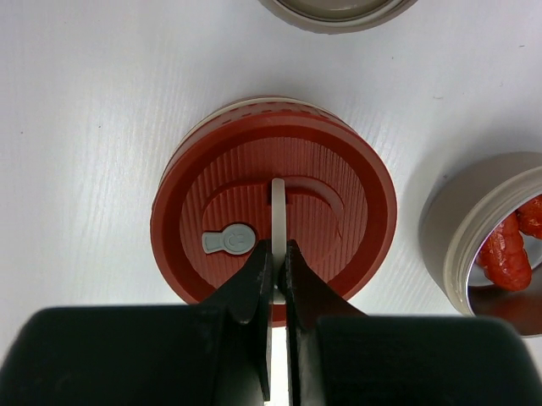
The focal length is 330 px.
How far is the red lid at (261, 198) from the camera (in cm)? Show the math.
True span ~ 10.6 cm
Endpoints: (154, 202), (394, 195)
Span in the image = sqrt((394 - 154)**2 + (202 - 195)**2) = 240 px
Distance = focal length * true span / span in the image = 330 * 10.6 / 240 = 14.6 cm
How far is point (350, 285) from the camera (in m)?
0.170
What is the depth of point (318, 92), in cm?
19.1
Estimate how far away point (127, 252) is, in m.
0.221
